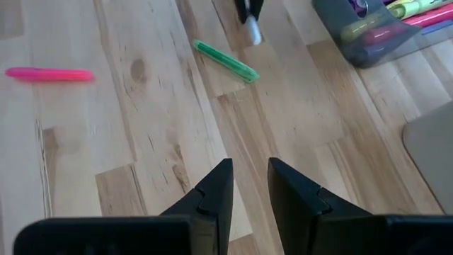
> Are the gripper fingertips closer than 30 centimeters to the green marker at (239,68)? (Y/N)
Y
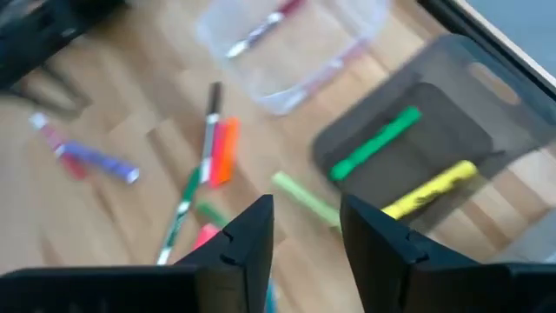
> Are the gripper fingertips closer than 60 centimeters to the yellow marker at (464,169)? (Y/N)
Y
